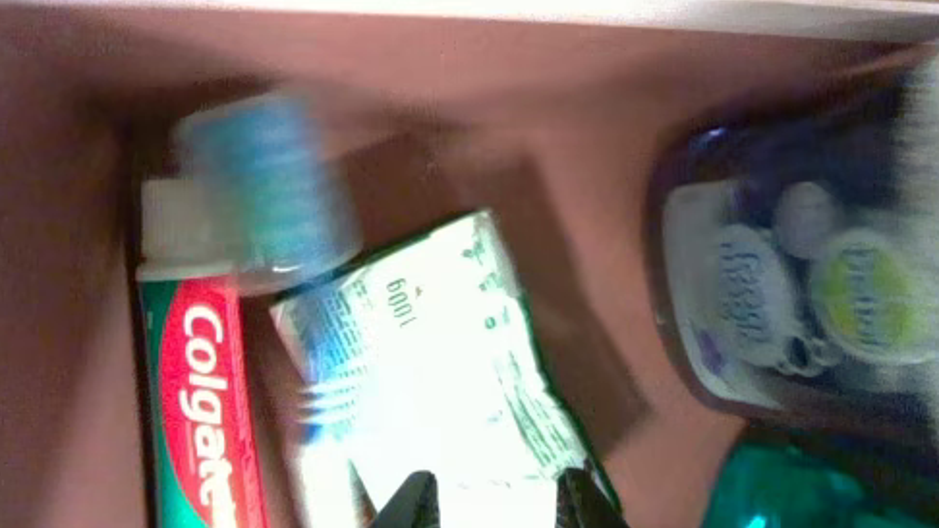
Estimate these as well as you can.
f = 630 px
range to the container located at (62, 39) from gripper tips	3.9in
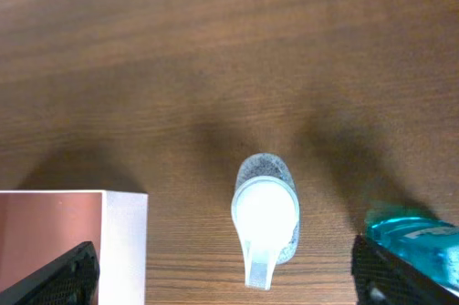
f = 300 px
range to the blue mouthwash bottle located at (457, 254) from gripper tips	6.1in
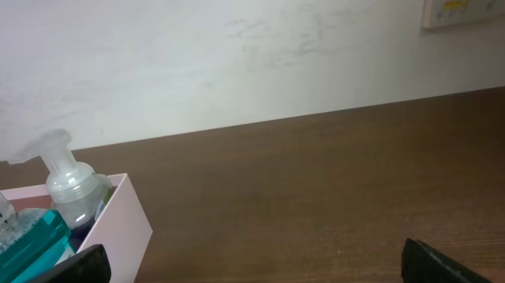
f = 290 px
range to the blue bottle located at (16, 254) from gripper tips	6.8in
